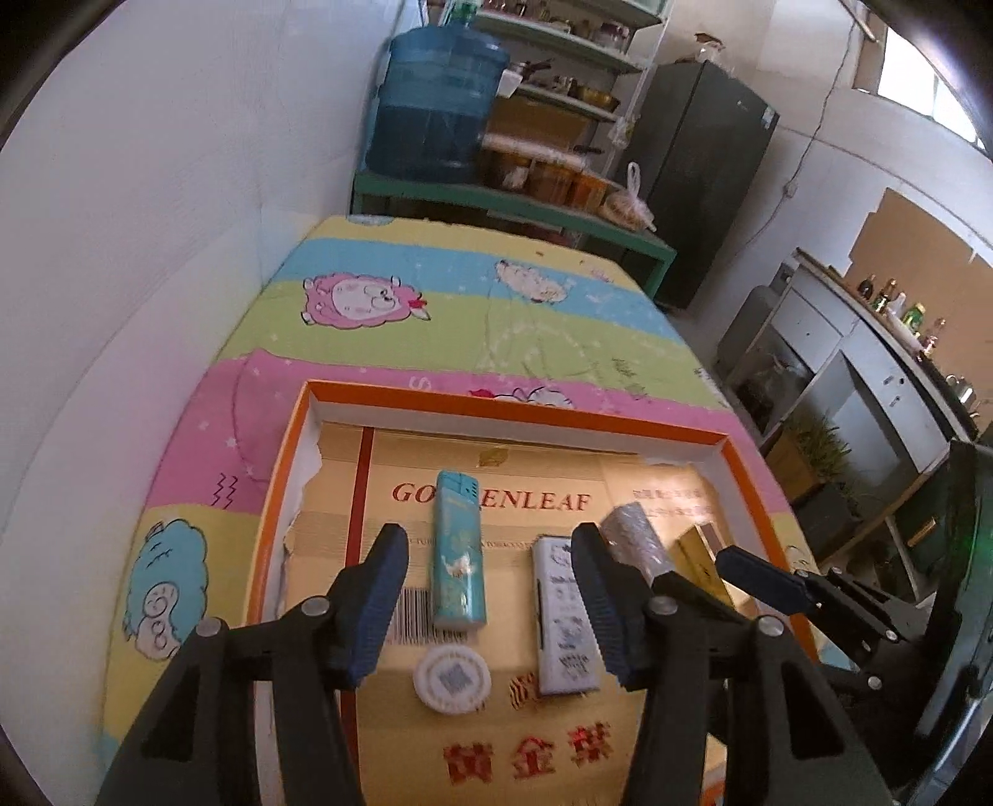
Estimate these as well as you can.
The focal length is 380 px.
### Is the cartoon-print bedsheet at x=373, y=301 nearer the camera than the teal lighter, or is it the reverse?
teal lighter

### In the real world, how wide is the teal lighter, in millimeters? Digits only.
21

